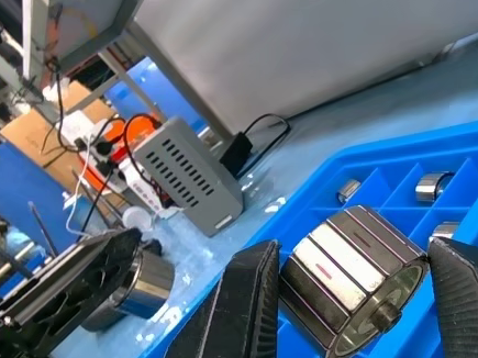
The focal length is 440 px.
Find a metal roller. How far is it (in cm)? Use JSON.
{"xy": [348, 279], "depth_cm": 10.1}
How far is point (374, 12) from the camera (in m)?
0.673
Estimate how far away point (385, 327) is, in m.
0.107
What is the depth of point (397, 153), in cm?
37.1
